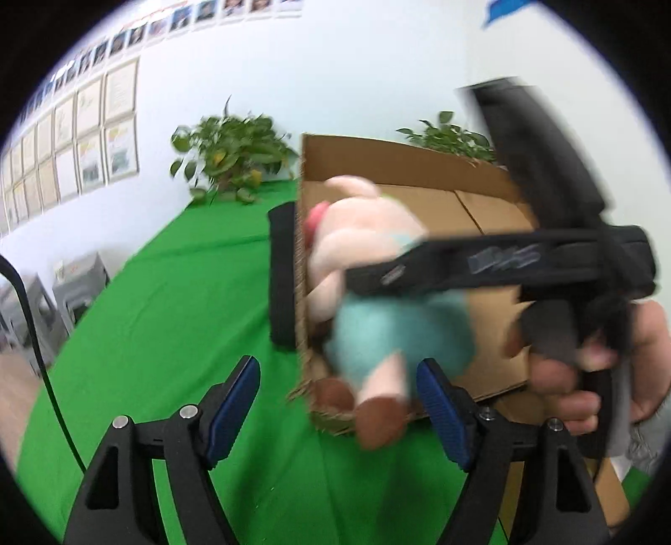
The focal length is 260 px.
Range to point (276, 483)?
Approximately 145 millimetres
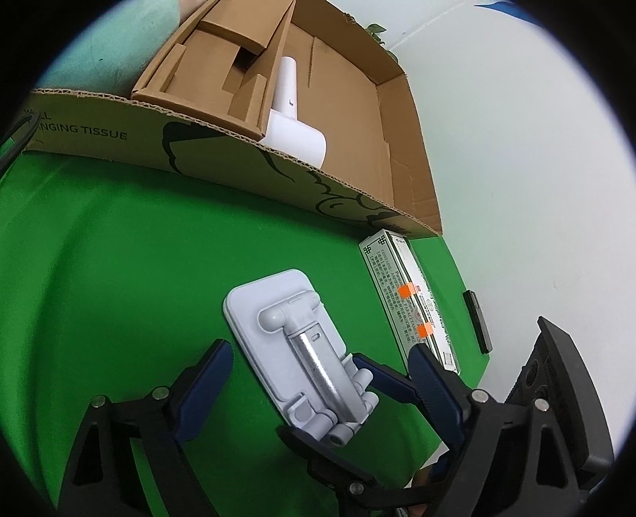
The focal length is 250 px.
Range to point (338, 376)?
Approximately 129 millimetres
